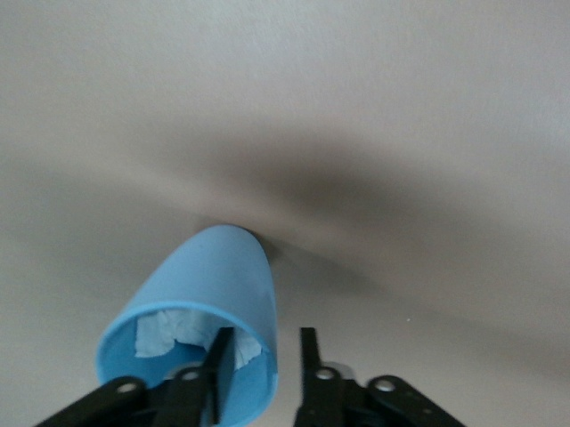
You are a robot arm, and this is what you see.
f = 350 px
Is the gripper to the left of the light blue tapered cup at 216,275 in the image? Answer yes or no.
no
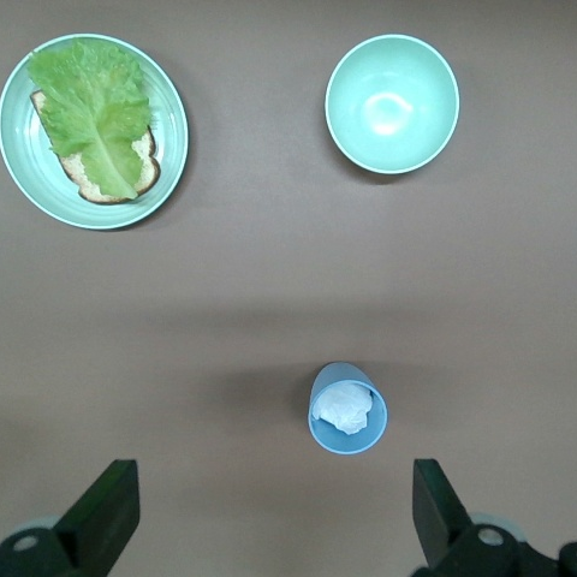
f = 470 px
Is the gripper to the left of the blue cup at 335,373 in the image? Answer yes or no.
yes
